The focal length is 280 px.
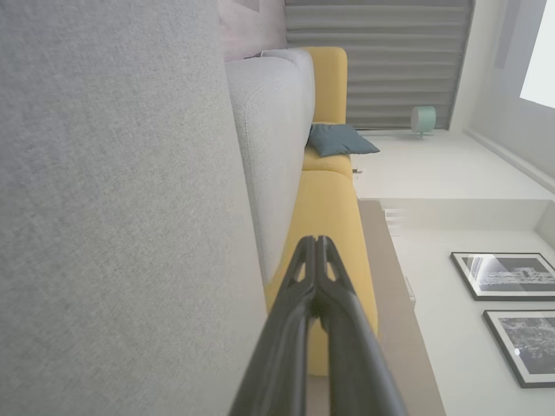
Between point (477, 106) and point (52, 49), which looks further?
point (477, 106)

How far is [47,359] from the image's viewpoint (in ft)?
0.463

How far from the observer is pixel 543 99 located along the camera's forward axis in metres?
2.151

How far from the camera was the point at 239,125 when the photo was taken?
602 mm

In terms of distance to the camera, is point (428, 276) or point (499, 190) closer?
point (428, 276)

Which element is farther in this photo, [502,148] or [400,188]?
[502,148]

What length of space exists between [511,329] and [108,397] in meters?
1.746

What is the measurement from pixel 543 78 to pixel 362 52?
73.10 inches

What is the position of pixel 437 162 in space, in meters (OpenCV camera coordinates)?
(1.548, -0.446, 2.584)

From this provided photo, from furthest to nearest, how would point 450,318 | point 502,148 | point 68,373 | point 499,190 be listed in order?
point 502,148 → point 499,190 → point 450,318 → point 68,373

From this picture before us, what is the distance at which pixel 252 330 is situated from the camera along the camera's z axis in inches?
17.53

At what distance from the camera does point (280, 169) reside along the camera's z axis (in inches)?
31.40

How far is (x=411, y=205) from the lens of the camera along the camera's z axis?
2.022 metres

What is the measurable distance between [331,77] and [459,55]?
1.810m

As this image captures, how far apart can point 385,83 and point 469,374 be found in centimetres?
328.3

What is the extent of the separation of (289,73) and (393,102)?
112.36 inches

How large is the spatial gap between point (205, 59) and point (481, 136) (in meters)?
3.824

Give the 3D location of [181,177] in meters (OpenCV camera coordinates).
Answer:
(-0.081, -0.026, 0.253)

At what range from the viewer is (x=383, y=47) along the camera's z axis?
126.78 inches

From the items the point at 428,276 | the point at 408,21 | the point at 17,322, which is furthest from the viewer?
the point at 408,21

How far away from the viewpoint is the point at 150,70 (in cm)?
21.6

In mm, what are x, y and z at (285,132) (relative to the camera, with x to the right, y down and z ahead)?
(28, -238, 899)

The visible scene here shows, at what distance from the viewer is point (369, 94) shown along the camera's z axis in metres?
3.509
